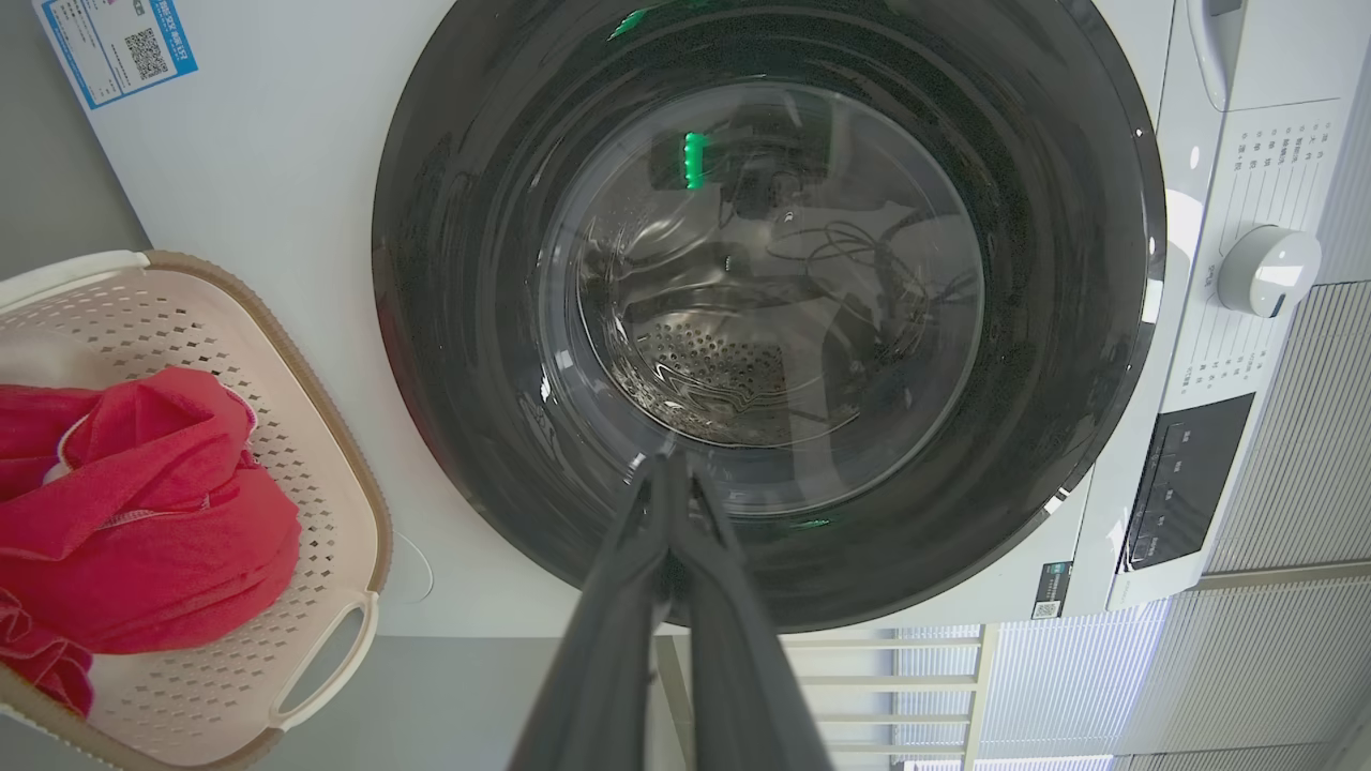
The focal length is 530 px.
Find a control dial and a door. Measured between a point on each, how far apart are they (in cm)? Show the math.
Control dial: pixel (1270, 267), depth ≈ 28.1 cm
Door: pixel (450, 320), depth ≈ 33.1 cm
Offset across the image ≈ 48.1 cm
Depth offset = 33.1 - 28.1 = 5.0 cm
Total distance = √(offset across the image² + depth offset²) = √(48.1² + 5.0²) = 48.4 cm
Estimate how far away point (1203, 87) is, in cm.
25.8
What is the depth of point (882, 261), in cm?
33.9
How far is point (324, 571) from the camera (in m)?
0.405
